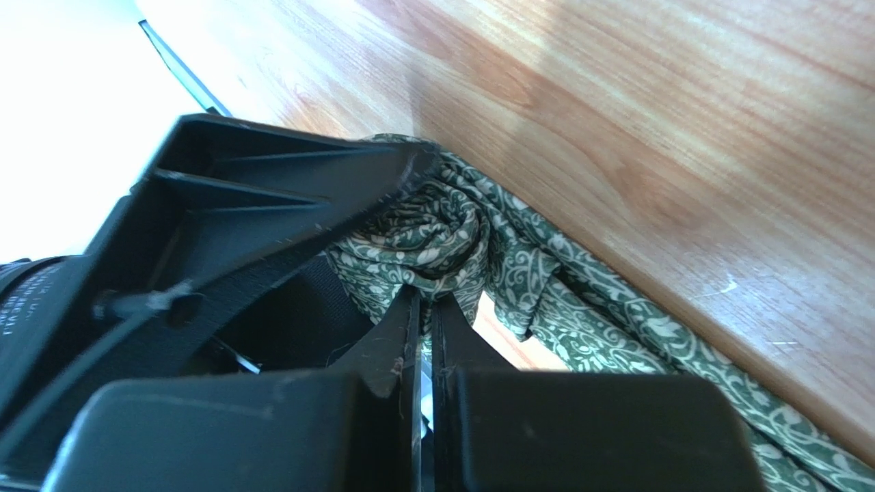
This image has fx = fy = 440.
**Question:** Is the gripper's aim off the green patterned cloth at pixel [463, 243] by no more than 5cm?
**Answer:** Yes.

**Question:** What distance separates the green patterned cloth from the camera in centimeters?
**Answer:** I'd estimate 12.9cm.

